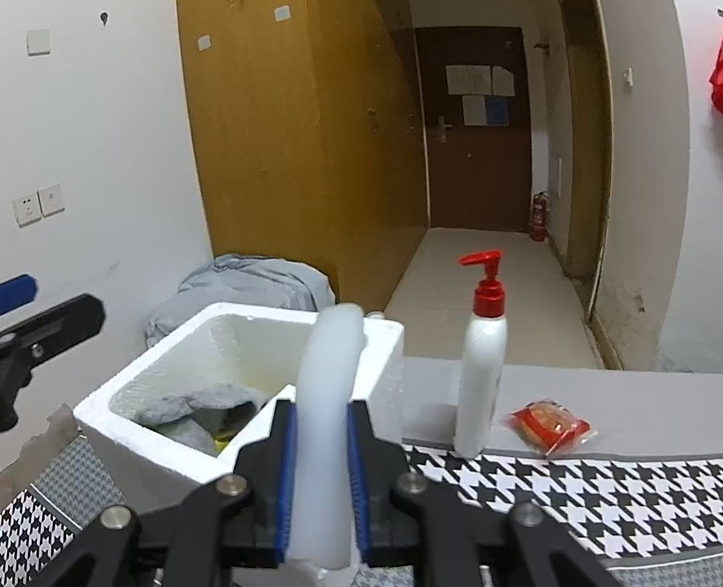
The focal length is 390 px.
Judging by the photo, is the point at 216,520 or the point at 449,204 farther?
the point at 449,204

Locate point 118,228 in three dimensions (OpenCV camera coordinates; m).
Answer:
(-0.818, -0.235, 1.106)

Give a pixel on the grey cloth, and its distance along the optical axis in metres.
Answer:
[200,405], 0.238 metres

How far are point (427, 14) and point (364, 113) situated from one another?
7.473 feet

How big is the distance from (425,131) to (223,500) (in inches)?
150.36

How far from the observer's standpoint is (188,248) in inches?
57.86

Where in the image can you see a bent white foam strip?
(328,386)

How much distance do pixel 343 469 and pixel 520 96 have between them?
3802mm

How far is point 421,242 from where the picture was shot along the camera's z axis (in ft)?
11.19

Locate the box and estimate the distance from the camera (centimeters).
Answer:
(150, 449), 16.8 centimeters

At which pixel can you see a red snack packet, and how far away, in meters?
(548,423), 0.347 meters

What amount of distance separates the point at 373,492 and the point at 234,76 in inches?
60.68

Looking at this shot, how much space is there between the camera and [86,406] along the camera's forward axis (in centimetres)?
19.8

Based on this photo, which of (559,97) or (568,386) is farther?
(559,97)

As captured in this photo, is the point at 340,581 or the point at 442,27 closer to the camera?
the point at 340,581

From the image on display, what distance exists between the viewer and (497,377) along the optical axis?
0.31 meters

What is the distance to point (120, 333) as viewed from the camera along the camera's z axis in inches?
44.91

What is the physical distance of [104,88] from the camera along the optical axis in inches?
37.14

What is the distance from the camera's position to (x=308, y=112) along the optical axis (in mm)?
1247

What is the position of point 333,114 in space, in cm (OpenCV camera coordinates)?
(-9.3, -69.3, 137.3)

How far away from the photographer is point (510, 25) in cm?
274.6
